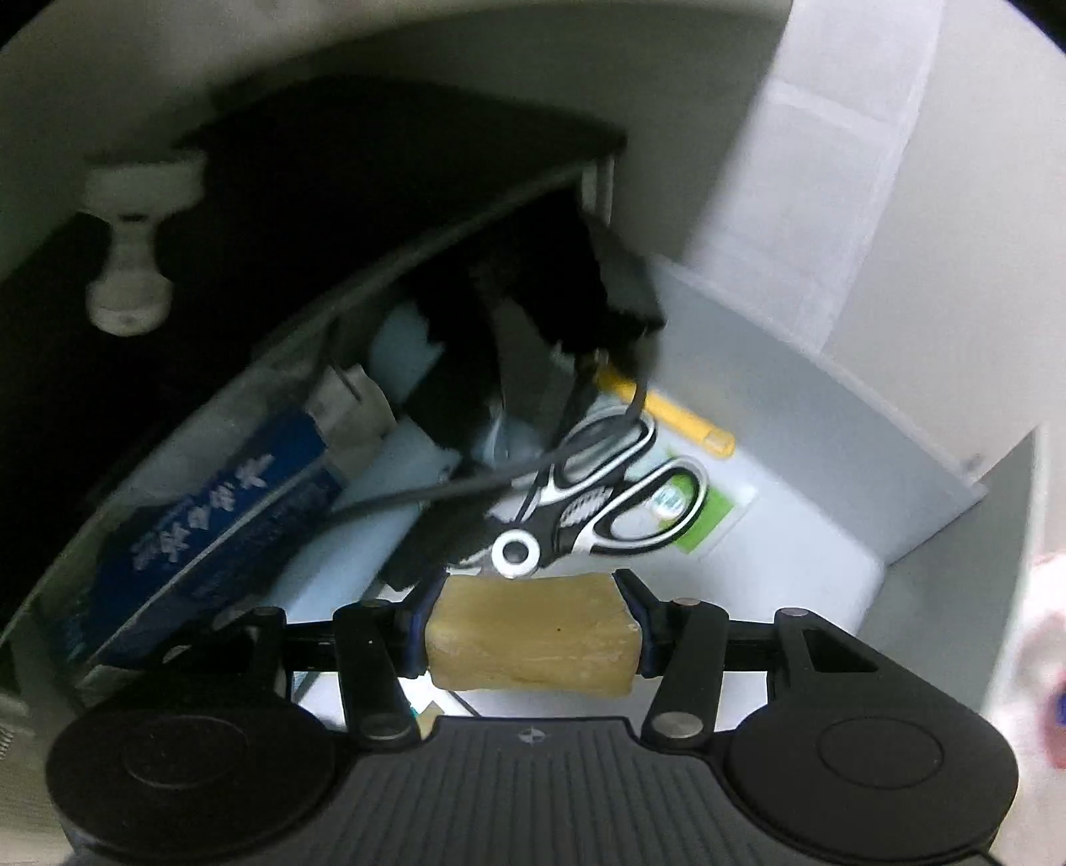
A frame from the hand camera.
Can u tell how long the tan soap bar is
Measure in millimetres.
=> approx. 46 millimeters
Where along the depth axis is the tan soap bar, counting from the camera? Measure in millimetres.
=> approx. 102 millimeters
